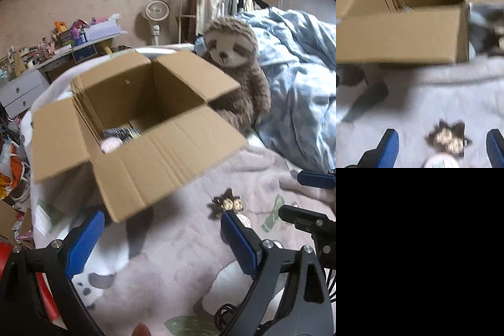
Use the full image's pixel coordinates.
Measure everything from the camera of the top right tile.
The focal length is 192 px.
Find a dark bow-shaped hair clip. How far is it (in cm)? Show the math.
Position in the image: (448, 138)
Opposite edges: (435, 126), (466, 147)
Apparent size = sqrt((466 - 435)**2 + (147 - 126)**2) = 37 px
Physical size ~ 5.7 cm
Depth = focal length * physical size / apparent size = 192 * 5.7 / 37 = 29.6 cm
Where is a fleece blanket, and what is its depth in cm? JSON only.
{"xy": [493, 104], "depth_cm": 30.3}
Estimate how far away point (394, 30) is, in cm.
19.1
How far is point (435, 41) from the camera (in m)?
0.179
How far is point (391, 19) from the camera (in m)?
0.201
